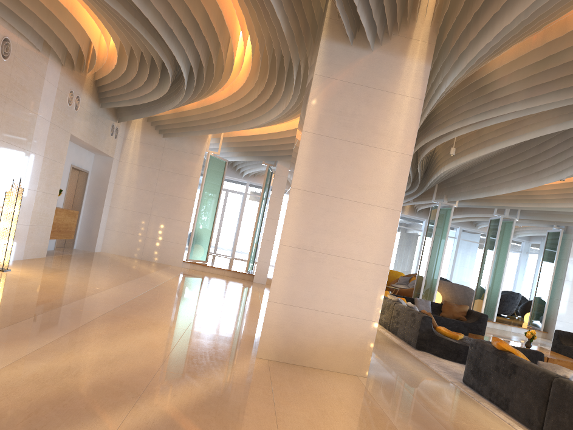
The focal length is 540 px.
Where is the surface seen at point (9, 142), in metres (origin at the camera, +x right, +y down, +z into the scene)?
(-4.40, -1.15, 8.84)

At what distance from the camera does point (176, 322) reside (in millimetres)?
6887

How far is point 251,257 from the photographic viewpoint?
16073 mm

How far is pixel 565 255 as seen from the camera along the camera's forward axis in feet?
53.1

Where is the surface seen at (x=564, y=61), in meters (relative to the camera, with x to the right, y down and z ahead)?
(2.96, -1.63, 5.74)

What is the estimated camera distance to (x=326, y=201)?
5.87m

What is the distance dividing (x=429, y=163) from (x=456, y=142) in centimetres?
326

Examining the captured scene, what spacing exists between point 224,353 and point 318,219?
5.74 feet

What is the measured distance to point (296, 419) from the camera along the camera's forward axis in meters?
3.95

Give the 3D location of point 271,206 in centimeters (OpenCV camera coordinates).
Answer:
(-41, -24, 1544)

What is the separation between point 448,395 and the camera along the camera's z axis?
5.72 meters

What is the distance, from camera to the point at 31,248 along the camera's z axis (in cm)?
1049

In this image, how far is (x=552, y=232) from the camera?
16934mm

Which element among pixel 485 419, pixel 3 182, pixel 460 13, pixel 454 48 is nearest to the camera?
pixel 485 419

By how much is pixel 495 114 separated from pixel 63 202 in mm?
10161

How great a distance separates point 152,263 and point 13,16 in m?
7.89

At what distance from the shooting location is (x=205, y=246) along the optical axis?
16.2 metres

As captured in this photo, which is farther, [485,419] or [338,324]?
[338,324]

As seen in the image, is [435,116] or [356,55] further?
[435,116]

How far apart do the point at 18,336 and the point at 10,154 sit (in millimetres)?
5074

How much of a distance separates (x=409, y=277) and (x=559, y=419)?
1512cm

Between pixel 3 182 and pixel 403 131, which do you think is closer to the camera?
pixel 403 131

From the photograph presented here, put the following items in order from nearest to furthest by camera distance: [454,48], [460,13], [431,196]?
1. [460,13]
2. [454,48]
3. [431,196]
